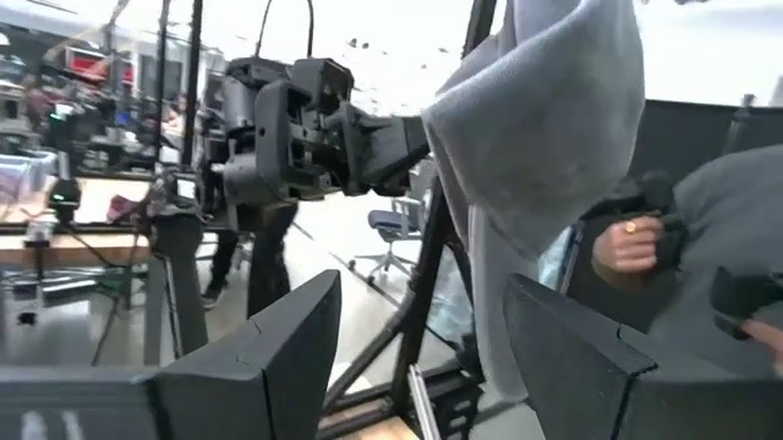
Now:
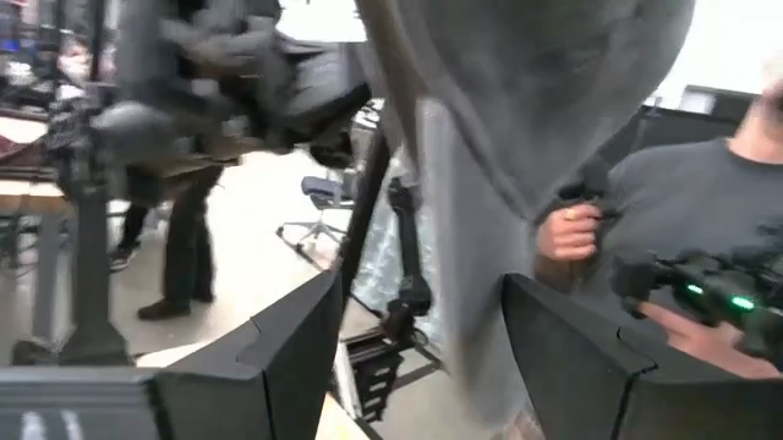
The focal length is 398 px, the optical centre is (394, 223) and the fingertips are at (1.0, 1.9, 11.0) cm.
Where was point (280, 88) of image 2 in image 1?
[358, 151]
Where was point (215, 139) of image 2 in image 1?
[307, 191]
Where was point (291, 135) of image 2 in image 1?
[367, 185]
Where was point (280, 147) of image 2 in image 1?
[357, 192]
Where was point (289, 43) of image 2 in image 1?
[364, 118]
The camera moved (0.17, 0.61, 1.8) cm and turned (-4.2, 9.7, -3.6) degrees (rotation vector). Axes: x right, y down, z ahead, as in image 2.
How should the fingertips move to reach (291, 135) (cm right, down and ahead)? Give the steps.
In image 1: (367, 185)
Lens distortion: small
Without the rotation = (367, 185) rotated by (4.2, -9.7, 3.6) degrees = (301, 150)
Shift in y = 150 − 135 = 15 px
Pixels from centre = 150 − 223 = -73 px
Depth = (focal length × move down − pixels from centre × move ahead) / shift = (398 × 0.61 − (-73) × 1.8) / 15 = (242.78 − (-131.4)) / 15 = 374.18 / 15 = 24.9 cm
Right of the camera = (x − centre x) × depth / focal length = (291 − 394) × 24.9 / 398 = -6.4 cm
Down from the camera = (y − centre y) × depth / focal length = (135 − 223) × 24.9 / 398 = -5.5 cm
Offset = (right, down, depth) − fingertips = (-6.4, -5.5, 24.9) − (1.0, 1.9, 11.0) = (-7.4, -7.4, 13.9) cm
Between the fingers? no
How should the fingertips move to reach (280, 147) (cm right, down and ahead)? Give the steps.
In image 1: (357, 192)
Lens distortion: small
Without the rotation = (357, 192) rotated by (4.2, -9.7, 3.6) degrees = (290, 156)
Shift in x = 290 − 280 = 10 px
Pixels from centre = 290 − 394 = -104 px
Depth = (focal length × move right − pixels from centre × move ahead) / shift = (398 × 0.17 − (-104) × 1.8) / 10 = (67.66 − (-187.2)) / 10 = 254.86 / 10 = 25.5 cm
Right of the camera = (x − centre x) × depth / focal length = (280 − 394) × 25.5 / 398 = -7.3 cm
Down from the camera = (y − centre y) × depth / focal length = (147 − 223) × 25.5 / 398 = -4.9 cm
Offset = (right, down, depth) − fingertips = (-7.3, -4.9, 25.5) − (1.0, 1.9, 11.0) = (-8.3, -6.8, 14.5) cm
Between the fingers? no
